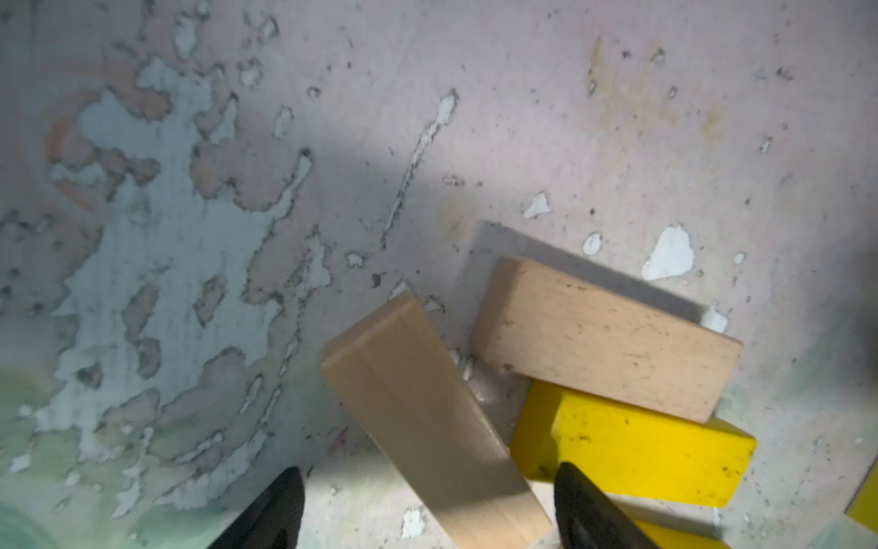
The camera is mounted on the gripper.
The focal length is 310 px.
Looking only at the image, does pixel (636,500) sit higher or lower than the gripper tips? Lower.
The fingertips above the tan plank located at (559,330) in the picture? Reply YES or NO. NO.
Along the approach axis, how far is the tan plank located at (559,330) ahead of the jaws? 1.2 centimetres.
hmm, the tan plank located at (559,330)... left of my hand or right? Right.
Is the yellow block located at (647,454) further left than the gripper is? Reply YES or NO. NO.
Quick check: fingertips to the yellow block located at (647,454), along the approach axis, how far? 0.8 centimetres.
